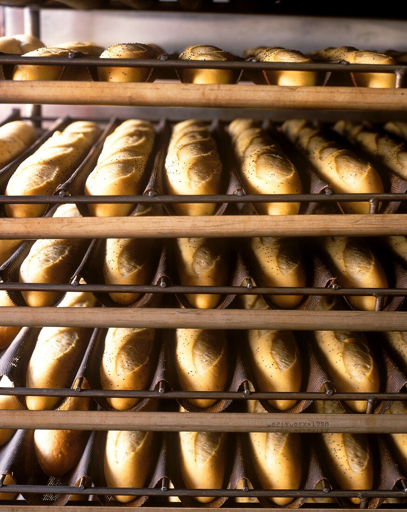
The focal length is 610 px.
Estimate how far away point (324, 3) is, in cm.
99.7
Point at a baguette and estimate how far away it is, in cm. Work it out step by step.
Pixel: (57, 354)
Edges: (34, 409), (85, 292)
Apparent size = √((85 − 34)² + (409 − 292)²) = 128 px
Real size ≈ 17.0 cm
Depth = focal length × real size ÷ apparent size = 610 × 17.0 ÷ 128 = 81.0 cm
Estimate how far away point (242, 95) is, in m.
0.68
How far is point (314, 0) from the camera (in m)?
0.98
